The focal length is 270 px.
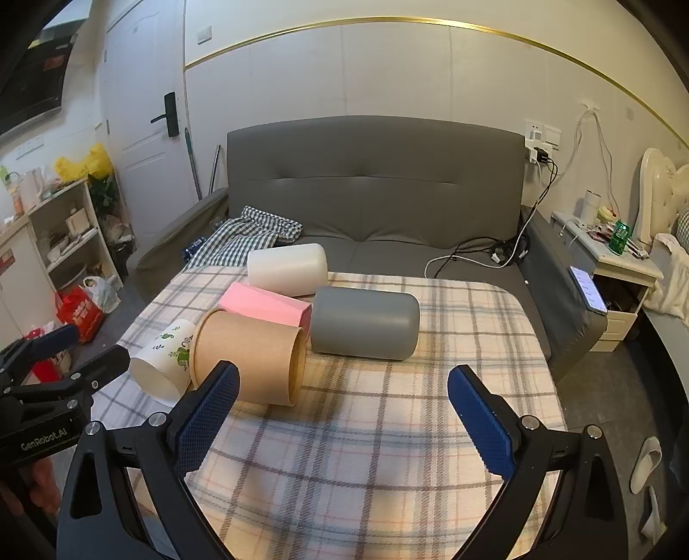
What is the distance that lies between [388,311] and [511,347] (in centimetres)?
17.0

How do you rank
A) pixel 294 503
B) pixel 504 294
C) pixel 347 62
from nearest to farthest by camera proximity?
pixel 294 503
pixel 504 294
pixel 347 62

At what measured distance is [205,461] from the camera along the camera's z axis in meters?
0.17

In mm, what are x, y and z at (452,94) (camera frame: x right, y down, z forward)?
(383, -688, 695)

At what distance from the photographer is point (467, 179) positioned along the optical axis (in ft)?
2.50

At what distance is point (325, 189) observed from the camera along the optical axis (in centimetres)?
90.3

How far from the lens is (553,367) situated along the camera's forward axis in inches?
19.44

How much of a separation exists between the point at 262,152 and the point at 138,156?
101.7cm

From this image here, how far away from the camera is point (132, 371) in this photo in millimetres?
201

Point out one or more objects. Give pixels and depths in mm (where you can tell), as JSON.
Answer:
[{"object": "nightstand", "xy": [620, 276]}, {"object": "grey cup", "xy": [366, 323], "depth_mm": 240}, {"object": "white cup", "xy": [289, 269], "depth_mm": 329}, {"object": "pink cup", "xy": [265, 304], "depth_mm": 266}, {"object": "brown paper cup", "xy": [250, 356], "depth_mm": 194}]

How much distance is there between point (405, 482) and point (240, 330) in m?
0.18

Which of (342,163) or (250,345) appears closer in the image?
(250,345)

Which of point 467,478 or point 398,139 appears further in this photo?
point 398,139

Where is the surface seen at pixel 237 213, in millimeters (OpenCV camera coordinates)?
(-447, -316, 1025)

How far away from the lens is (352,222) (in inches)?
36.75

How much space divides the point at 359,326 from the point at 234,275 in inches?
10.61

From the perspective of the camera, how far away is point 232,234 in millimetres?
861

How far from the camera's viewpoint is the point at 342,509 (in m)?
0.15
